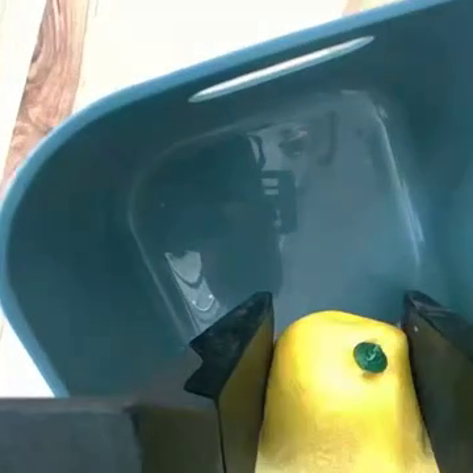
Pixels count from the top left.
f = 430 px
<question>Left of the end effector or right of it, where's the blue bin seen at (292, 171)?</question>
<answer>Should be left.</answer>
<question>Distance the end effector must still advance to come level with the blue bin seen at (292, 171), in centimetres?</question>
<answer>I'd say 7 cm.</answer>
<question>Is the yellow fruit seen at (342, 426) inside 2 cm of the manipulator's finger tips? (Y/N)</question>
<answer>N</answer>
